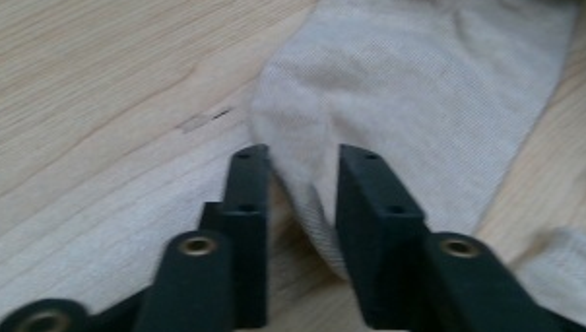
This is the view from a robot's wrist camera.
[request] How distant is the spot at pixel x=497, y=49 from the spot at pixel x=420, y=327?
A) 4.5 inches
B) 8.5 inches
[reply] A) 4.5 inches
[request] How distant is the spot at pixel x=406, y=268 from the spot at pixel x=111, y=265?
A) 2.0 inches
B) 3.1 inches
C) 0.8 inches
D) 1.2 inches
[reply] B) 3.1 inches
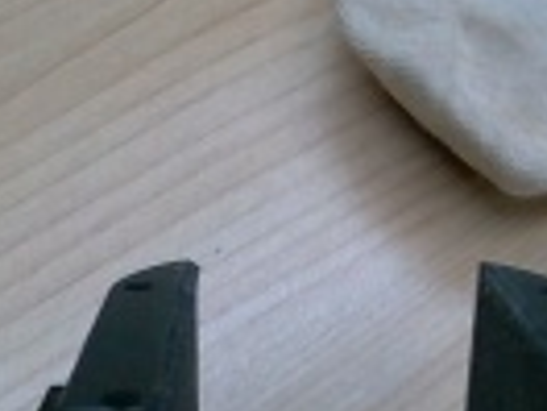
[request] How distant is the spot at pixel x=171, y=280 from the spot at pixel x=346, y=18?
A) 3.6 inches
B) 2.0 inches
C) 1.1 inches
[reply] A) 3.6 inches
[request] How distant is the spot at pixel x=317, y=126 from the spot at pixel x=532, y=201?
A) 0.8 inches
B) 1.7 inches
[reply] B) 1.7 inches
